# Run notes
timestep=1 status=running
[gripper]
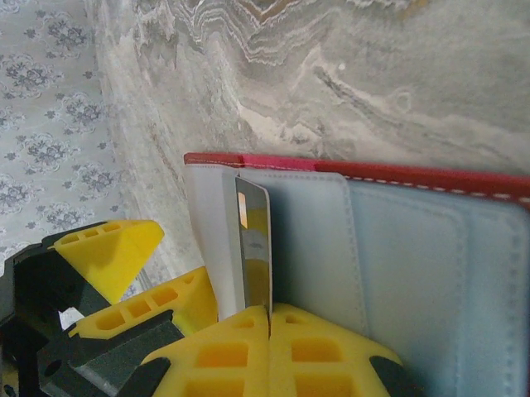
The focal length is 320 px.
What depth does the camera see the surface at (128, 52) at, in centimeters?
25.7 centimetres.
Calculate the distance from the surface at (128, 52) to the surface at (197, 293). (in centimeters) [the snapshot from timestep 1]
21.1 centimetres.
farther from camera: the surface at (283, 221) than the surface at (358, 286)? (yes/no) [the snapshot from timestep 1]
Yes.
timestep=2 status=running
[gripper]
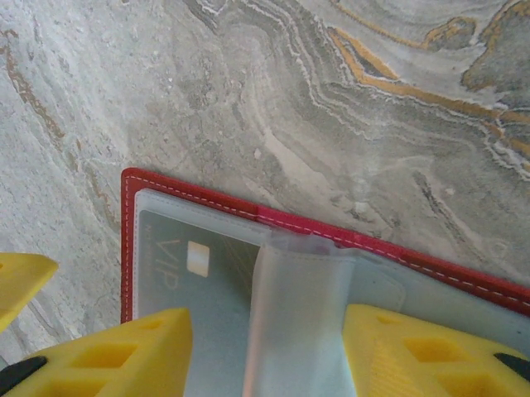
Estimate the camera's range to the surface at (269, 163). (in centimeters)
9.9 centimetres.
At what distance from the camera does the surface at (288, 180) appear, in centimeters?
9.7 centimetres.
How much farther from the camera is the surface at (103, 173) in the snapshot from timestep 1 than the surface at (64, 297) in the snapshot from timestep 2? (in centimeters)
39.9 centimetres.
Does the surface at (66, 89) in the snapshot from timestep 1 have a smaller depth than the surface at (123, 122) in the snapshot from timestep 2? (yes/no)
No.
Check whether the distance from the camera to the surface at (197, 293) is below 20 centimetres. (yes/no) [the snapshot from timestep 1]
Yes.
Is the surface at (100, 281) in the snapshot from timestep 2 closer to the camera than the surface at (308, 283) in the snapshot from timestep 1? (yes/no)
No.
